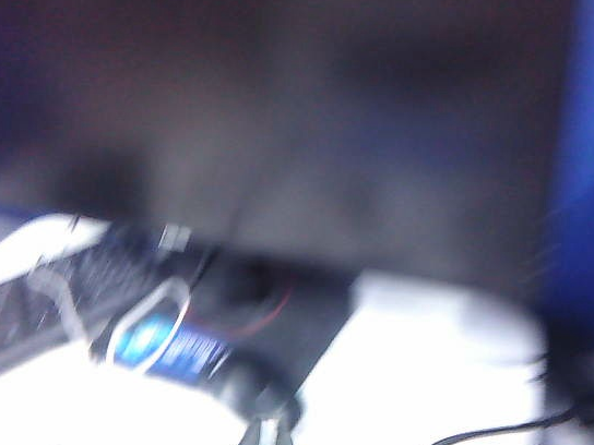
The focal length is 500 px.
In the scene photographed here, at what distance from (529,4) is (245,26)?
0.523ft

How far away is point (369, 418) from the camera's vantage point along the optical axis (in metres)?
0.44

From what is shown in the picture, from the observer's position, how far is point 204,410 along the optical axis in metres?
0.48

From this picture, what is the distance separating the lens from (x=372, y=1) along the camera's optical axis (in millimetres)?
266

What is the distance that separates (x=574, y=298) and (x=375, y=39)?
375 mm

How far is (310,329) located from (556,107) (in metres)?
0.35

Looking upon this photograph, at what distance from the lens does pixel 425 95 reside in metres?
0.29

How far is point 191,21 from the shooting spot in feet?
1.05

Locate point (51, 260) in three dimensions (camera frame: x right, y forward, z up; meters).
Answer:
(-0.324, 0.672, -0.050)

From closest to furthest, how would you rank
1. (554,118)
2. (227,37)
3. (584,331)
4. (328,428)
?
(554,118), (227,37), (328,428), (584,331)

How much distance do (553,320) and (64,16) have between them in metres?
0.53

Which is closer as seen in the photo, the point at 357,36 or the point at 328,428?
the point at 357,36

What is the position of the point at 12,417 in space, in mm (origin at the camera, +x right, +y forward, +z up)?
(-284, 504, -195)

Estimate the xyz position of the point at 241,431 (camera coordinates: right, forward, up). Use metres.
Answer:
(-0.048, 0.433, -0.183)

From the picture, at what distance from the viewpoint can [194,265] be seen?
2.067 feet

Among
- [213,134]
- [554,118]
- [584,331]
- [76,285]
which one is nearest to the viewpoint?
[554,118]

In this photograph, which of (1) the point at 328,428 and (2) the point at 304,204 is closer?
(2) the point at 304,204

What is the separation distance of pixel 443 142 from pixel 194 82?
0.17 m

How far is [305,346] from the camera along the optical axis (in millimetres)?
515

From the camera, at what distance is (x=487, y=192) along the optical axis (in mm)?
308

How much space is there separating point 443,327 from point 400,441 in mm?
140

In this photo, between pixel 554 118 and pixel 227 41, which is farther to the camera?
pixel 227 41

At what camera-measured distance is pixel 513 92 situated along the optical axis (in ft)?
0.88
